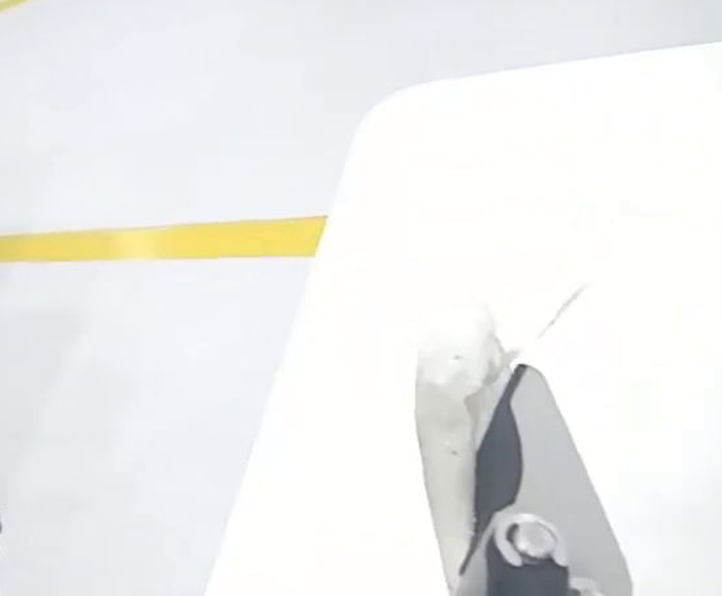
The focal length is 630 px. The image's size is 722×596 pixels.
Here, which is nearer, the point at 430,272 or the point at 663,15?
the point at 430,272

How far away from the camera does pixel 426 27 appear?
154.9 cm

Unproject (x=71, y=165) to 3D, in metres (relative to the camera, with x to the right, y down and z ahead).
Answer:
(-0.862, -0.410, 1.803)

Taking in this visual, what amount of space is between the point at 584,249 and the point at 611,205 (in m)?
0.04

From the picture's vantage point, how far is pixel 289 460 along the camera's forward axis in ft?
1.40

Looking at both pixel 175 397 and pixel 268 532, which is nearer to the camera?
pixel 268 532

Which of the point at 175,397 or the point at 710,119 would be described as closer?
the point at 710,119

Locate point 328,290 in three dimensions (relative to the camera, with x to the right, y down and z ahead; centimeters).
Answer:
(-2.5, -0.6, 48.9)

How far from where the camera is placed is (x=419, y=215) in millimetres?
500

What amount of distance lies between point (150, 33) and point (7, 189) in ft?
2.27

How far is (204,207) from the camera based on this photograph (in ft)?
4.93

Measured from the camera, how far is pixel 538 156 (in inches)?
19.33

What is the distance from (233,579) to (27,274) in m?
1.51

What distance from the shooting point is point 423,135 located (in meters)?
0.54

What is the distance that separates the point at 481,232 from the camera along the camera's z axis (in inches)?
18.65

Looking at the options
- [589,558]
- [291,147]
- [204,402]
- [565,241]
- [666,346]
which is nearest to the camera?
[589,558]

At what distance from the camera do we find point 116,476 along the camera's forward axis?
1190 mm

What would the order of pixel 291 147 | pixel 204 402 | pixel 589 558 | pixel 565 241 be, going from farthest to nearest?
pixel 291 147 > pixel 204 402 > pixel 565 241 > pixel 589 558

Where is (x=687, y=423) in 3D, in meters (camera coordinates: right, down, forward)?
(0.171, 0.067, 0.367)

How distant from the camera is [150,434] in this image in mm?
1220

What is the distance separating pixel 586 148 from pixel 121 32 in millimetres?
2047

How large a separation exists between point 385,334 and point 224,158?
1227mm

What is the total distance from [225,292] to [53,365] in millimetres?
482
